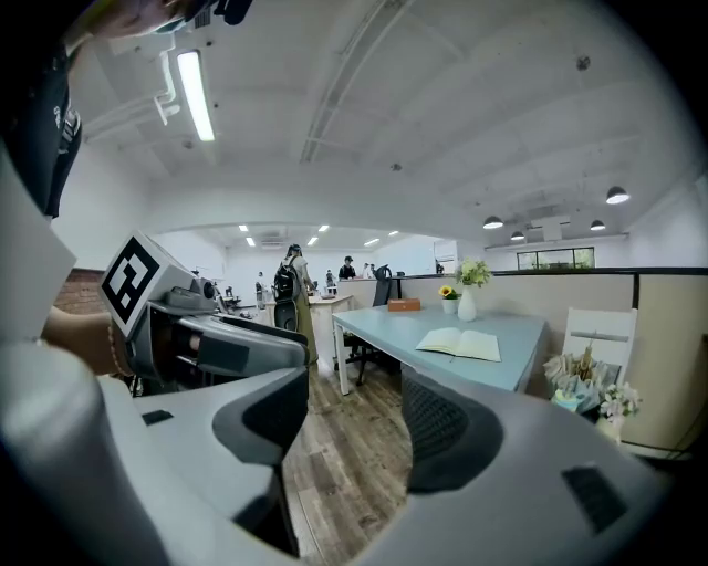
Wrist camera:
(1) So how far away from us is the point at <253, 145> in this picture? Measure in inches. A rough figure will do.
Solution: From the lens, the point at <253, 145> is about 81 in away.
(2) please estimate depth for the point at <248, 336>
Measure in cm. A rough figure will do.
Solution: Measured from the camera, the point at <248, 336> is 10 cm away.
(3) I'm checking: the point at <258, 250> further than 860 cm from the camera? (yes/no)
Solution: No.
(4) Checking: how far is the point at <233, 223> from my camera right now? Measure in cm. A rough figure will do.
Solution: The point at <233, 223> appears at a camera distance of 232 cm.
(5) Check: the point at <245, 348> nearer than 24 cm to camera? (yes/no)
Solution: Yes.
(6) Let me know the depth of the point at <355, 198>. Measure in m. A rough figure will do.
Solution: The point at <355, 198> has a depth from the camera of 3.21 m.
